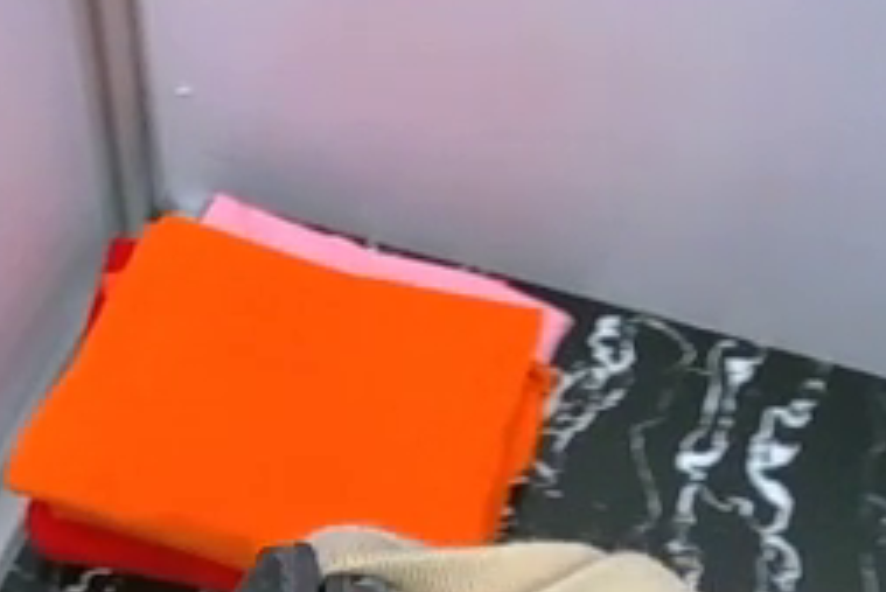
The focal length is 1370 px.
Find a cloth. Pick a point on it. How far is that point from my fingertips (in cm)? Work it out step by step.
Where the fingertips would meet: pixel (327, 589), depth ≈ 14.9 cm
Cloth: pixel (257, 397), depth ≈ 68.2 cm
Forward = object depth − fingertip depth = 68.2 − 14.9 = 53.3 cm
Right of the fingertips ≈ -4.2 cm
Down from the fingertips ≈ -2.6 cm
Distance = √(forward² + right² + down²) = √(53.3² + (-4.2)² + (-2.6)²) = 53.5 cm
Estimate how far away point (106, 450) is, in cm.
66.0
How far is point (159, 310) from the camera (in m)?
0.712
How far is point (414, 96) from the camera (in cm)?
76.0
